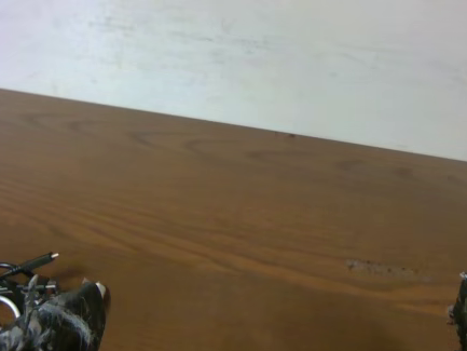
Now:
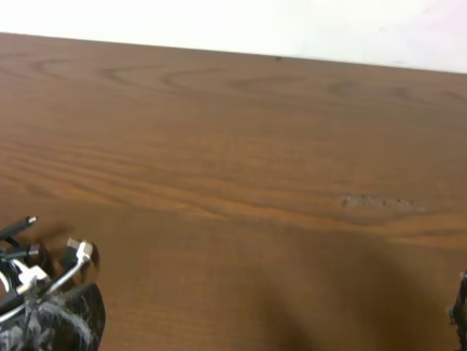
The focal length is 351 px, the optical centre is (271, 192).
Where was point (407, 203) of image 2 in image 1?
[411, 272]
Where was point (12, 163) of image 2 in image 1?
[39, 206]
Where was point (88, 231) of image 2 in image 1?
[103, 274]
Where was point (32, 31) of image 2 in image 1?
[74, 97]
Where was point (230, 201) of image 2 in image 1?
[241, 257]
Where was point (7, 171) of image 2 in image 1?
[33, 212]
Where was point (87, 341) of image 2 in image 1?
on the gripper
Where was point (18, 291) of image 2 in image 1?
hidden
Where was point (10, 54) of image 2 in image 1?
[51, 114]
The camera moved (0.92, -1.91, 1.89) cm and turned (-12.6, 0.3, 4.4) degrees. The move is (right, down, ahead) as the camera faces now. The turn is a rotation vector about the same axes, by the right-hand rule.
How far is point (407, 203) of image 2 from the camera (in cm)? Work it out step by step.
In image 1: (411, 272)
Lens distortion: small
With the camera's turn undone = (411, 272) rotated by (12.6, -0.3, -4.4) degrees = (409, 183)
Disparity in y = 183 - 203 = -20 px
Pixels from centre = 183 - 192 = -9 px
Depth = (focal length × move down - pixels from centre × move ahead) / disparity = (351 × (-1.91) - (-9) × 1.89) / (-20) = (-670.41 - (-17.01)) / (-20) = -653.4 / (-20) = 32.7 cm
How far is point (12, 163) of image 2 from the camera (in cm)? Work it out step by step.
In image 1: (39, 206)
Lens distortion: small
With the camera's turn undone = (39, 206) rotated by (12.6, -0.3, -4.4) degrees = (33, 146)
Disparity in x = 33 - 12 = 21 px
Pixels from centre = 33 - 271 = -238 px
Depth = (focal length × move right - pixels from centre × move ahead) / disparity = (351 × 0.92 - (-238) × 1.89) / 21 = (322.92 - (-449.82)) / 21 = 772.74 / 21 = 36.8 cm
